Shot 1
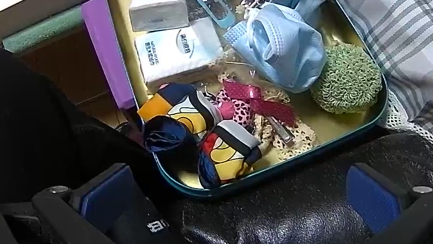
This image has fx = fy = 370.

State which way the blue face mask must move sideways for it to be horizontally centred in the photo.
left
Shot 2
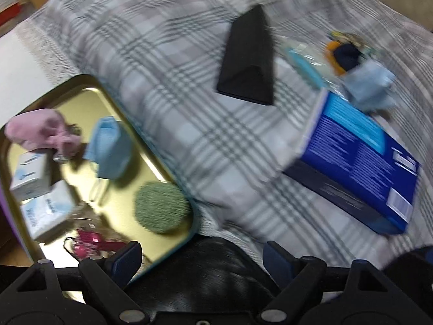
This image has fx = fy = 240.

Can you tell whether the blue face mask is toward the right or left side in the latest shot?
left
